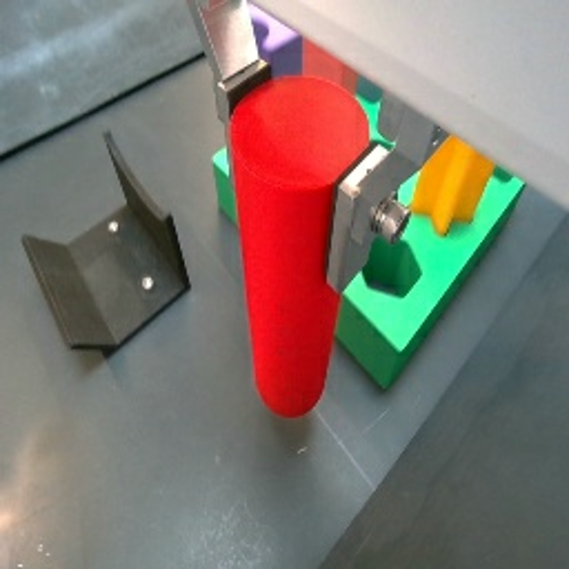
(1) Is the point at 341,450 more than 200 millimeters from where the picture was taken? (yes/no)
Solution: Yes
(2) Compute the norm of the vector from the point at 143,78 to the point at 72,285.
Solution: 295 millimeters
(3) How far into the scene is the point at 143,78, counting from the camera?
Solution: 506 millimeters
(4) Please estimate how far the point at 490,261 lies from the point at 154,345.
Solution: 329 millimeters
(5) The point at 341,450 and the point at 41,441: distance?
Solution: 235 millimeters
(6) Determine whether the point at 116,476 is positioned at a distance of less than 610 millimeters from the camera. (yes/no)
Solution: Yes
